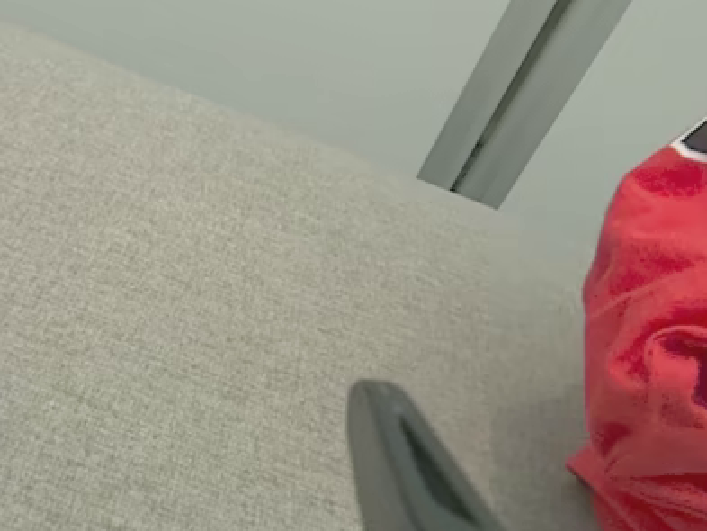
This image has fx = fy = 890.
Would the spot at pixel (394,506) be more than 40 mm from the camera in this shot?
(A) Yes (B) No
A
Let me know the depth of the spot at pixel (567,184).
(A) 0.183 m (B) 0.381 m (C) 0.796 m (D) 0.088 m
C
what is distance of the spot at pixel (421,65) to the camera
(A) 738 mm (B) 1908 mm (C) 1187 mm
A
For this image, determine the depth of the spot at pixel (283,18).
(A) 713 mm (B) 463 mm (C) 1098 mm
A
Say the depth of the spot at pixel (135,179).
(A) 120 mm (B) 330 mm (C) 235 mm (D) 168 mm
B
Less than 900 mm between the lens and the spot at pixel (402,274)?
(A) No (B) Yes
B
